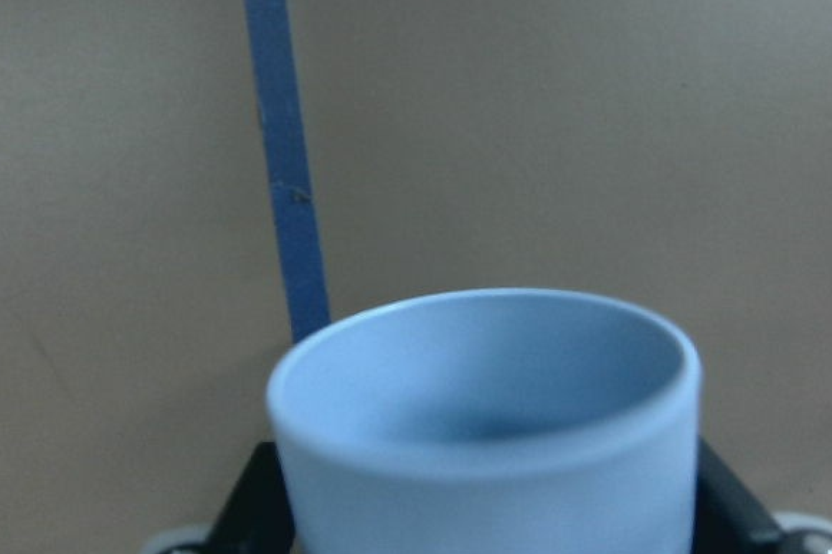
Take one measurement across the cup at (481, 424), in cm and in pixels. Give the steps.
True size ≈ 9.5 cm
Opposite edges: (273, 424), (696, 424)
Size in the image = 696 − 273 = 423 px
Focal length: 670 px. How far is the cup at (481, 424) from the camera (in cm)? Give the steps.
Depth = focal length × true size / size in the image = 670 × 9.5 / 423 = 15.0 cm
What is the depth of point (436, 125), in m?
0.169
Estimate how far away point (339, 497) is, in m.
0.104
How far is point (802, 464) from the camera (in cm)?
19.0
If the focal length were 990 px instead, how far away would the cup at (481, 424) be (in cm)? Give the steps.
Depth = focal length × true size / size in the image = 990 × 9.5 / 423 = 22.2 cm
